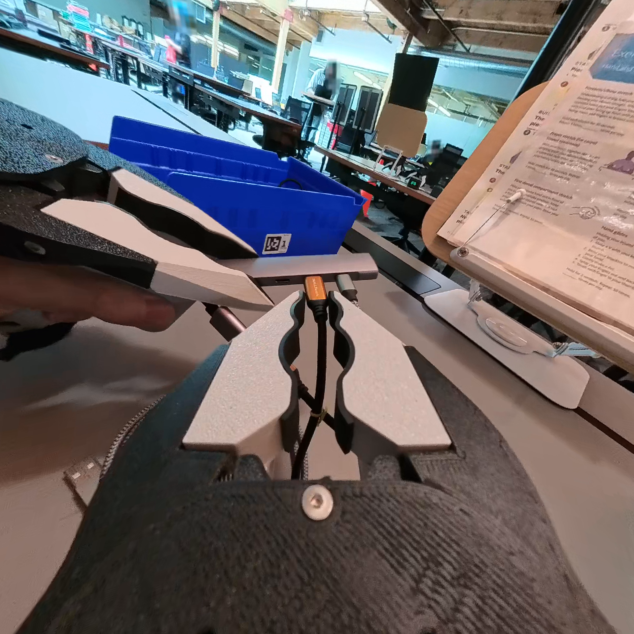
Q: Give me the difference in range between the surface at (x=609, y=234) and the surface at (x=102, y=339), the first being farther.
A: roughly 0.065 m
Q: Give me the difference in range between the surface at (x=0, y=418) and the surface at (x=296, y=416), the first being farther.
A: roughly 0.068 m
Q: Give me the difference in range between the surface at (x=508, y=8) and the surface at (x=363, y=239), the first being farther.
A: roughly 4.033 m
Q: What distance separates the surface at (x=421, y=391) from the camera?
A: roughly 0.077 m
Q: What's the straight distance from the surface at (x=508, y=8) over to the surface at (x=421, y=391)?
A: roughly 7.776 m
